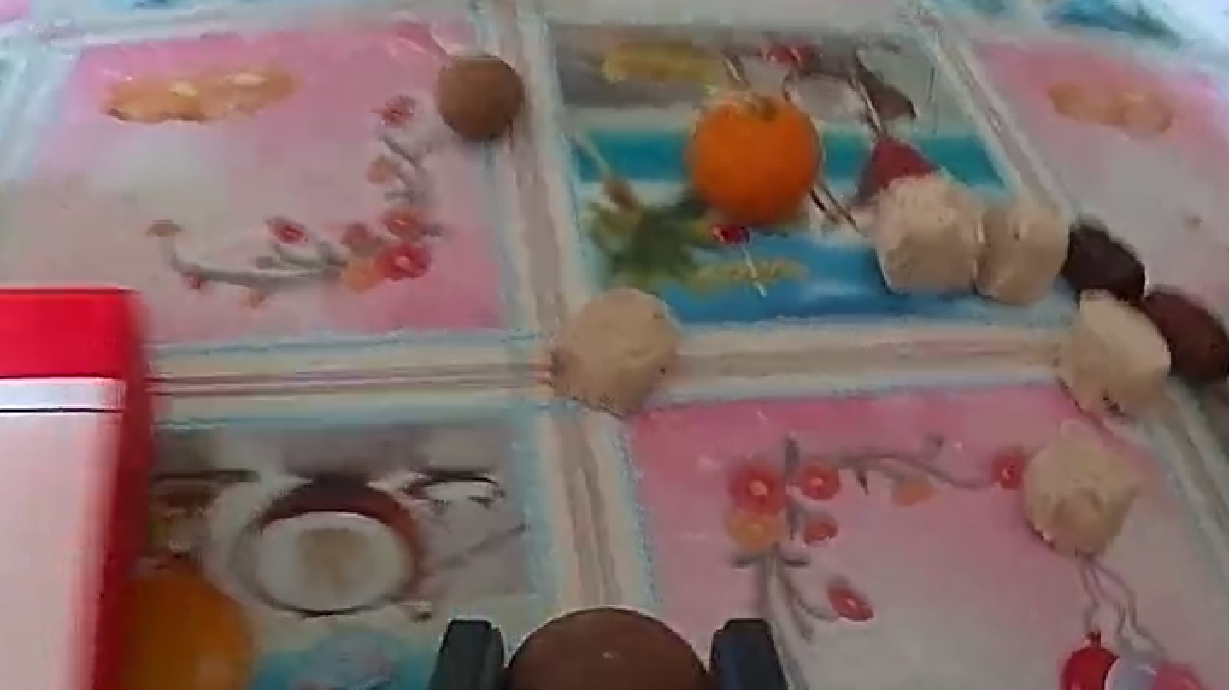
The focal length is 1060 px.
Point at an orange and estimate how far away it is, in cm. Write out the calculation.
Location: (747, 147)
Endpoints: (684, 161), (819, 161)
Size in the image = 819 - 684 = 135 px
True size ≈ 3.2 cm
Distance from the camera = focal length * true size / size in the image = 1060 * 3.2 / 135 = 25.1 cm
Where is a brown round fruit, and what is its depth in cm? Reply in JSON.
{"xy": [605, 687], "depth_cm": 10.9}
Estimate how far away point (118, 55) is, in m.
0.280
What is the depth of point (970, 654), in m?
0.182
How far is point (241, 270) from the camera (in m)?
0.228
